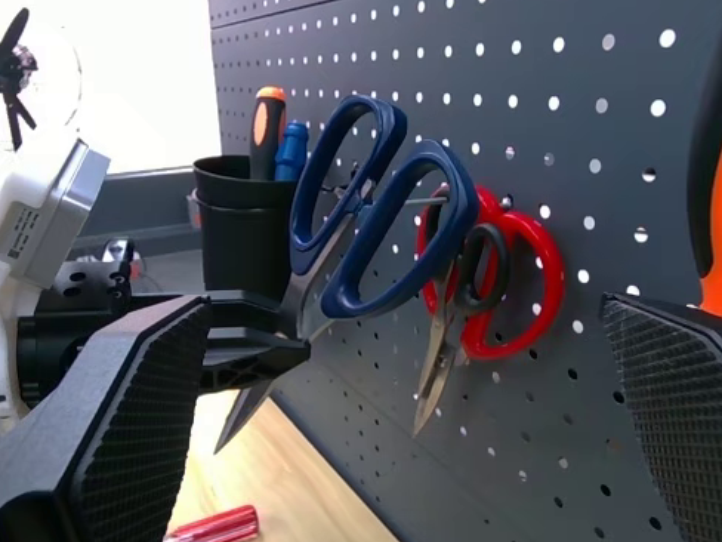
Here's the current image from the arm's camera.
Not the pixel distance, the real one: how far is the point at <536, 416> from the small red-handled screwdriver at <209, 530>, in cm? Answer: 28.1 cm
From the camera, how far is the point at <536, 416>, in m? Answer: 0.287 m
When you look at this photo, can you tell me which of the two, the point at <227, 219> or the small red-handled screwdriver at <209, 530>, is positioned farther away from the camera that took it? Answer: the small red-handled screwdriver at <209, 530>
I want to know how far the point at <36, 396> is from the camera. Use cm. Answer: 20.5 cm
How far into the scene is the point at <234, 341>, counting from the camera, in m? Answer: 0.244 m
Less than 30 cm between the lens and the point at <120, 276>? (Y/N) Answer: Y
